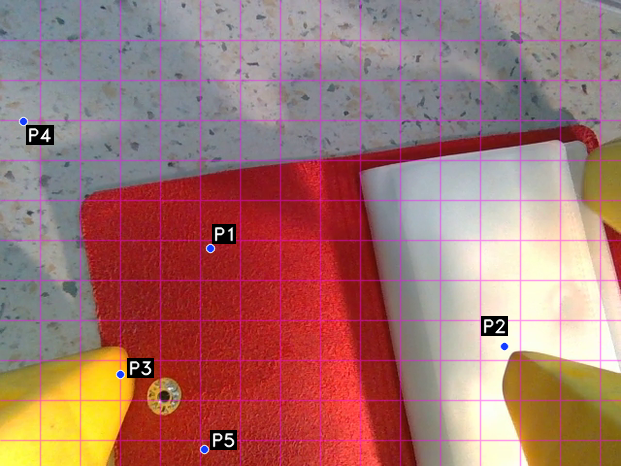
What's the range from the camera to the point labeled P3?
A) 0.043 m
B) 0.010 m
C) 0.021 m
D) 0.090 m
D
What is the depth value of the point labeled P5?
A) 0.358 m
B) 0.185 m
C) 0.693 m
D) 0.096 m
D
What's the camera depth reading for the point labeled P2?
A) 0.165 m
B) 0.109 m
B
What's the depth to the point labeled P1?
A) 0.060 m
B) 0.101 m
B
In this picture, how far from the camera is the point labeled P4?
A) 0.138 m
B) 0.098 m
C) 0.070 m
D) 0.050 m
B
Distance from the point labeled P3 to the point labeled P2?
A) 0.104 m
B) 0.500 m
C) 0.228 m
A
